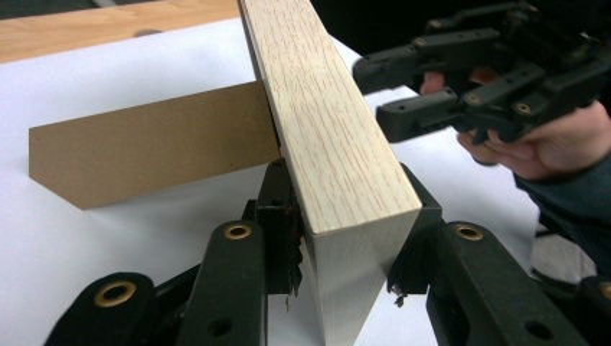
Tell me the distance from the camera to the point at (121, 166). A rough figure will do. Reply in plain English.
8 inches or so.
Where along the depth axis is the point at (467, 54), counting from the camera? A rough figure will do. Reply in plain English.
It's 7 inches away.
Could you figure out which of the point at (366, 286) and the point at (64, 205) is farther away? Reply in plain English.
The point at (64, 205) is the more distant one.
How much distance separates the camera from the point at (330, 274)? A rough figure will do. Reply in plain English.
Its depth is about 3 inches.
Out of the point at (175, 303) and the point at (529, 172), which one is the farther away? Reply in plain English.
The point at (529, 172), it's more distant.
